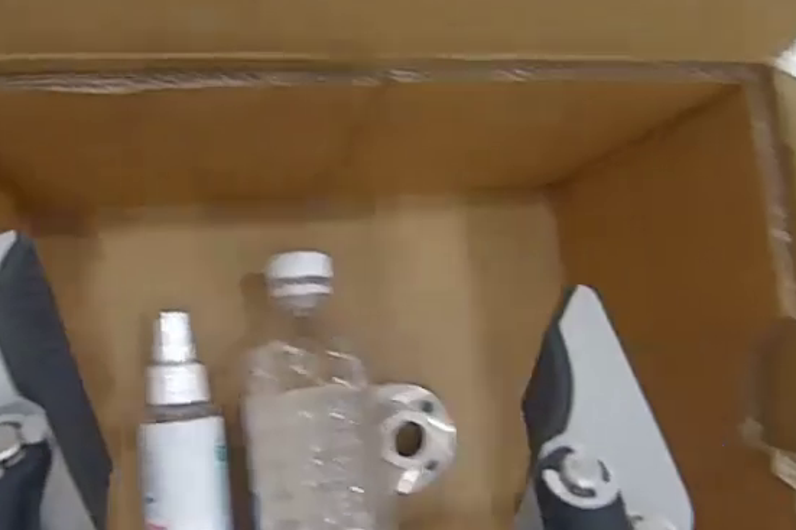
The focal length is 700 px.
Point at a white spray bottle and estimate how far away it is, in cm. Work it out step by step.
Position in the image: (184, 474)
Opposite edges: (139, 464), (227, 457)
Size in pixels = √((227 - 139)² + (464 - 457)²) = 88 px
Actual size ≈ 4.0 cm
Depth = focal length · actual size / size in pixels = 700 · 4.0 / 88 = 31.8 cm
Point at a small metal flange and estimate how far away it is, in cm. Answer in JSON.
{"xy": [413, 432], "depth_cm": 35.5}
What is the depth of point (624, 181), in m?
0.332
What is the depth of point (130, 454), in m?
0.348
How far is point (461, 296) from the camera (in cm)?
38.6
